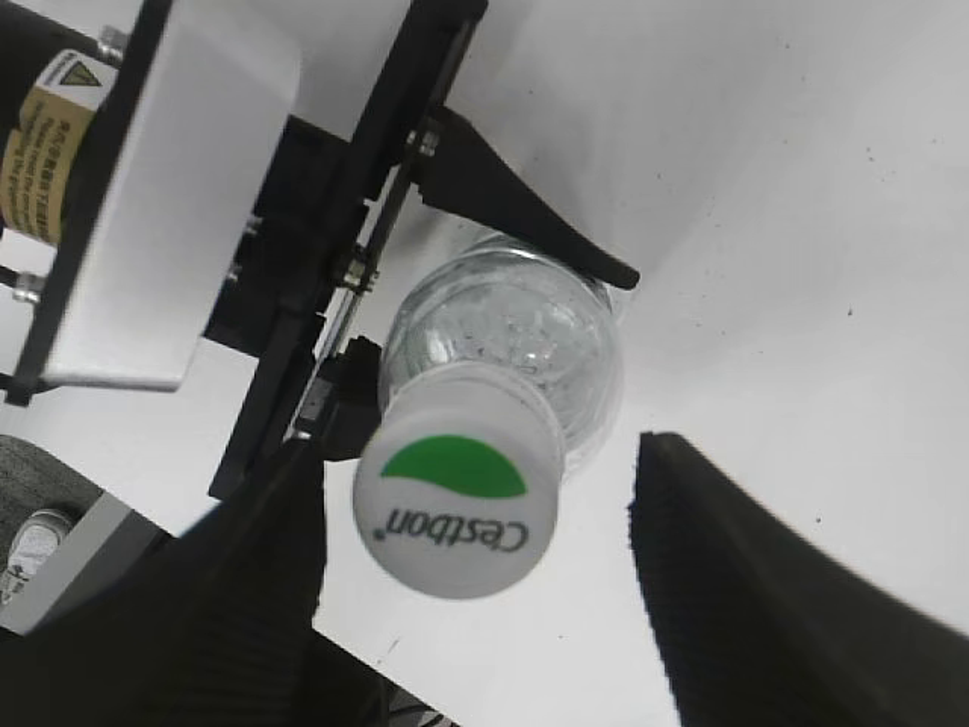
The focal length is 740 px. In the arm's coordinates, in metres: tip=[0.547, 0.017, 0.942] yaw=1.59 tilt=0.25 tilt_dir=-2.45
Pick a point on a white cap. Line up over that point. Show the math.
White cap: at (456, 500)
Where the gripper would land: (481, 491)
Offset right in the image ≈ -0.002 m
Offset up in the image ≈ 0.005 m
Image right, in the arm's axes = (cos(yaw), sin(yaw)) = (cos(1.59), sin(1.59)) = (-0.019, 1.000)
Image up, in the arm's axes = (-sin(yaw), cos(yaw)) = (-1.000, -0.019)
Move = offset right * image right + offset up * image up = -0.002 * (-0.019, 1.000) + 0.005 * (-1.000, -0.019) = (-0.005, -0.002) m
Goal = tip + move = (0.547, 0.017) + (-0.005, -0.002) = (0.542, 0.015) m
Distance to move = sqrt((-0.005)^2 + (-0.002)^2) = 0.005 m
Lined up already (within 0.02 m)? 0.005 < 0.02, so yes
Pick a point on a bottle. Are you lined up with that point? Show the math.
Bottle: at (524, 324)
Where the gripper would land: (481, 491)
Offset right in the image ≈ 0.002 m
Offset up in the image ≈ 0.017 m
Image right, in the arm's axes = (cos(yaw), sin(yaw)) = (cos(1.59), sin(1.59)) = (-0.019, 1.000)
Image up, in the arm's axes = (-sin(yaw), cos(yaw)) = (-1.000, -0.019)
Move = offset right * image right + offset up * image up = 0.002 * (-0.019, 1.000) + 0.017 * (-1.000, -0.019) = (-0.017, 0.002) m
Goal = tip + move = (0.547, 0.017) + (-0.017, 0.002) = (0.530, 0.019) m
Distance to move = sqrt((-0.017)^2 + 0.002^2) = 0.017 m
Lined up (within 0.02 m)? 0.017 < 0.02, so yes
